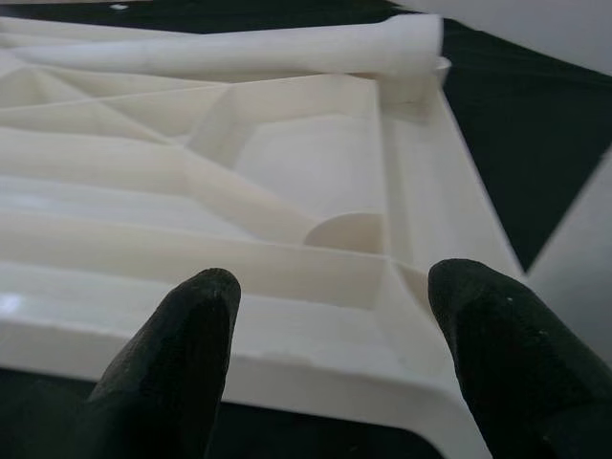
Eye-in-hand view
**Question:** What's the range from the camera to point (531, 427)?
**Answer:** 6.3 cm

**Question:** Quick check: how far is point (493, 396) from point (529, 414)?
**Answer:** 0.9 cm

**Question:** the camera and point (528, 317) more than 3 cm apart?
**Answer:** yes

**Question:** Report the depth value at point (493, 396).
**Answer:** 7.3 cm

